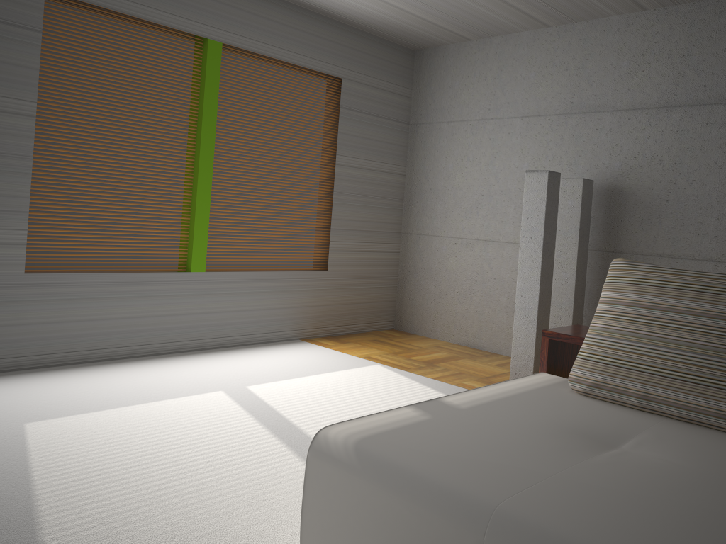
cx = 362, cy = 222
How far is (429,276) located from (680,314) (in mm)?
4200

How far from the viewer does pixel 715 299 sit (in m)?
2.54

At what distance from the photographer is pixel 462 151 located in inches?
256

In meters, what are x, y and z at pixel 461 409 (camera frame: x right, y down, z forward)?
(0.37, 0.71, 2.37)

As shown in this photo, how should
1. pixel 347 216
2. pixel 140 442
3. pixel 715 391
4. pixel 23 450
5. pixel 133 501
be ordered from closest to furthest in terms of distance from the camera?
pixel 715 391 < pixel 133 501 < pixel 23 450 < pixel 140 442 < pixel 347 216

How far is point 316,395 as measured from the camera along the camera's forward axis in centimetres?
422

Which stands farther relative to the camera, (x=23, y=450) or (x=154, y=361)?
(x=154, y=361)

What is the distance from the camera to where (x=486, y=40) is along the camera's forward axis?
20.9ft

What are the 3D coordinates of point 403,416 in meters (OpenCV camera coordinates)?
(0.14, 0.69, 2.23)

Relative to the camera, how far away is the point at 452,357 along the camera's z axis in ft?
19.0

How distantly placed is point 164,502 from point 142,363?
235 centimetres

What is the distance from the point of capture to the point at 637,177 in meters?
5.26

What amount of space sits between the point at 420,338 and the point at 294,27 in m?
3.38

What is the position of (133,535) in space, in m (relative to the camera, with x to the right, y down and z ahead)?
(-0.83, 1.14, 2.28)

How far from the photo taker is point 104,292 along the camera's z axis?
4.66m

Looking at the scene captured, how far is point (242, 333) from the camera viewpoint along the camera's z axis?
5.57 m

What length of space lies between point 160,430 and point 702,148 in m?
4.40

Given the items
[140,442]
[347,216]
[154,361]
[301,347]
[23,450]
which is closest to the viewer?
[23,450]

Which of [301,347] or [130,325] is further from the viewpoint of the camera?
[301,347]

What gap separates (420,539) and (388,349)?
4.25m

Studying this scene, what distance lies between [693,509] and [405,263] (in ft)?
17.6

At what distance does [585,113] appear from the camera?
5.60 meters

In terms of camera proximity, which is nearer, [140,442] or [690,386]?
[690,386]
